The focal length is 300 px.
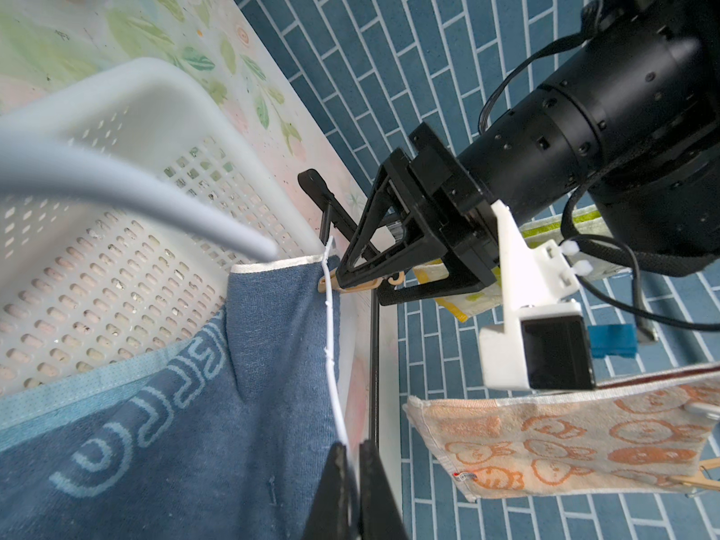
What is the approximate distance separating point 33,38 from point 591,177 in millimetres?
388

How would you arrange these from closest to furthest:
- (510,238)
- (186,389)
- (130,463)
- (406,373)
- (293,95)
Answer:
1. (510,238)
2. (130,463)
3. (186,389)
4. (293,95)
5. (406,373)

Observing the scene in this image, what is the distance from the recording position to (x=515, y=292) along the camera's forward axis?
6.54 inches

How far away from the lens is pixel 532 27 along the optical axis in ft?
1.725

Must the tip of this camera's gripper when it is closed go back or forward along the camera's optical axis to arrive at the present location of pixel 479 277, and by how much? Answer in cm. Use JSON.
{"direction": "forward", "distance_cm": 8.7}

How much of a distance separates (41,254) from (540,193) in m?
0.312

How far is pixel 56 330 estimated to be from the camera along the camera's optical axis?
7.43 inches

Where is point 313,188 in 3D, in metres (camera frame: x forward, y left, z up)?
(0.507, 0.078, 0.126)

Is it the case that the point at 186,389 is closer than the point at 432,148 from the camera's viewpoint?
No

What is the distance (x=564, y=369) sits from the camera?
0.155 m

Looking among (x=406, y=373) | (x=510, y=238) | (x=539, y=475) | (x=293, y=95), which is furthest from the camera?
(x=406, y=373)

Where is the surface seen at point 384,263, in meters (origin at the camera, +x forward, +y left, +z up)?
(0.208, -0.017, 0.003)

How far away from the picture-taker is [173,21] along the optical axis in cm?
34.2

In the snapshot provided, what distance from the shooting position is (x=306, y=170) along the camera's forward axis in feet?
1.648

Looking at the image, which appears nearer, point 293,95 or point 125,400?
point 125,400

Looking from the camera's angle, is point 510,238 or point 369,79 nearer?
point 510,238

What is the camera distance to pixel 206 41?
385 millimetres

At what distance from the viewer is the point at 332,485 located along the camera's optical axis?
0.073 meters

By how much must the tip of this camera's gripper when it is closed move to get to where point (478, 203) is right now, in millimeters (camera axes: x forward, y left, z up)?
(68, -65, 86)

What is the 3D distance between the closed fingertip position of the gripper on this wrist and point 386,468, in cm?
53.2

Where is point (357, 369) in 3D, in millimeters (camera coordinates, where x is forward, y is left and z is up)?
(524, 4, -163)

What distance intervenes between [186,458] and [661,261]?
0.334m

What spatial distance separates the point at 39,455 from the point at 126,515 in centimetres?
6.0

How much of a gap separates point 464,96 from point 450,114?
0.039 m

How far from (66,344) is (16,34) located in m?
0.210

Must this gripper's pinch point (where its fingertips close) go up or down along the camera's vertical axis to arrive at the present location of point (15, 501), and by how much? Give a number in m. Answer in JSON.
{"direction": "down", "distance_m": 0.058}

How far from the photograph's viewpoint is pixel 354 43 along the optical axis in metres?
0.549
